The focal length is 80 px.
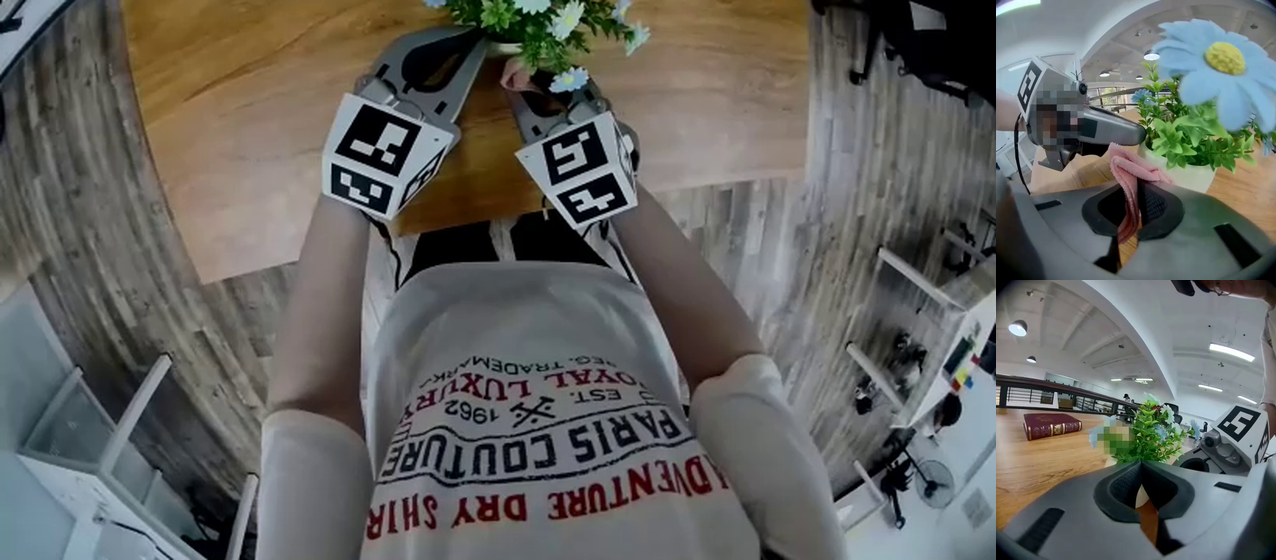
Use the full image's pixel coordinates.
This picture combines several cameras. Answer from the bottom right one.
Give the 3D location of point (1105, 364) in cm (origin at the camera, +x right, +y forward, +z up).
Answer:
(-177.8, 402.5, 316.4)

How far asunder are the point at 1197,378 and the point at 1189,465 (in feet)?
15.764

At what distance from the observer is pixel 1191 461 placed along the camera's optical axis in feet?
0.368

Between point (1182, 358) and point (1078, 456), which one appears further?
point (1182, 358)

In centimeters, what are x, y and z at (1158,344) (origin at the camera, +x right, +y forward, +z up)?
(49.4, 149.3, 176.9)

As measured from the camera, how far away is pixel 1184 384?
4.210 meters

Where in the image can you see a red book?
(1052, 426)

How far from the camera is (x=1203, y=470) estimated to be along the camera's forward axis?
0.089 meters

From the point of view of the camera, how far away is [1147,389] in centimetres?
507.7

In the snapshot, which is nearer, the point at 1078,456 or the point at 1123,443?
the point at 1123,443

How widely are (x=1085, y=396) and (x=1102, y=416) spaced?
0.273 metres

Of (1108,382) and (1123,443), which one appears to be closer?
(1123,443)

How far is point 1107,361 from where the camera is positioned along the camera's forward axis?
3846 mm

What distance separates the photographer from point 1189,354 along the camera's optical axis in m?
2.080

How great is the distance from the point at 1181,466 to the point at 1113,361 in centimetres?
485.0

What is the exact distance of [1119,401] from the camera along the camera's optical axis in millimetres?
1147

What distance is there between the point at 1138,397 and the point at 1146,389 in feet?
2.308

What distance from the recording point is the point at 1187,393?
4.195 metres
